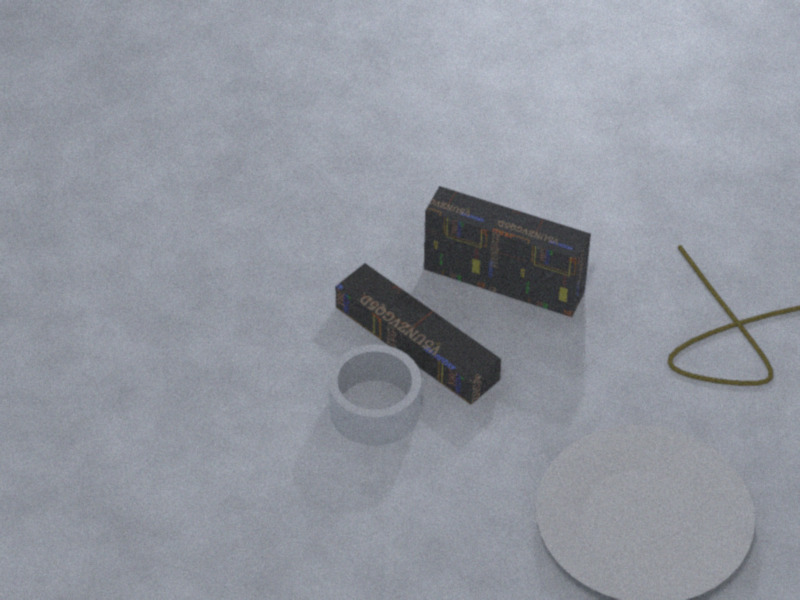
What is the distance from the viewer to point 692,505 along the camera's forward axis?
7.795 feet

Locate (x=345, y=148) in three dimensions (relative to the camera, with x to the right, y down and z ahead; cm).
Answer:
(-6.2, -17.2, 270.1)

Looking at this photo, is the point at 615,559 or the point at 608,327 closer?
the point at 615,559

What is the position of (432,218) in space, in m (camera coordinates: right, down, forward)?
(0.034, -0.086, 2.514)

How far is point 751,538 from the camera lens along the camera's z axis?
233.3 centimetres

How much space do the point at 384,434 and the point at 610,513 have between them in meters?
0.24

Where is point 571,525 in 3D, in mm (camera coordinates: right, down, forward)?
(170, 223, 2354)

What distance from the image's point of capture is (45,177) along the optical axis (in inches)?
105.00

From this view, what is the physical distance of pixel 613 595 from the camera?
90.07 inches

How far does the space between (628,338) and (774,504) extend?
0.25 m

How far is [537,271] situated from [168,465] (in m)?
0.44

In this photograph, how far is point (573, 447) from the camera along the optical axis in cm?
240.4

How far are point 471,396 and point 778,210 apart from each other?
17.52 inches

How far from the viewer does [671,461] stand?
7.890 feet

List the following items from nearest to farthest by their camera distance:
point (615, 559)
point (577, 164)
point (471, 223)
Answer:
point (615, 559) < point (471, 223) < point (577, 164)

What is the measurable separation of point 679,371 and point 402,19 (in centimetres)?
61.4

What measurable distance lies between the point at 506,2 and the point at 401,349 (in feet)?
1.85

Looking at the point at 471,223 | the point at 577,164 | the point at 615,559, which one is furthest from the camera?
the point at 577,164

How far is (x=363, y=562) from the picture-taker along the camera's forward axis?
2.33m

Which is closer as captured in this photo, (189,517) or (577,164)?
(189,517)

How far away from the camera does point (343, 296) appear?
8.263 feet

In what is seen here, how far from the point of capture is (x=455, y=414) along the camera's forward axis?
2453 mm
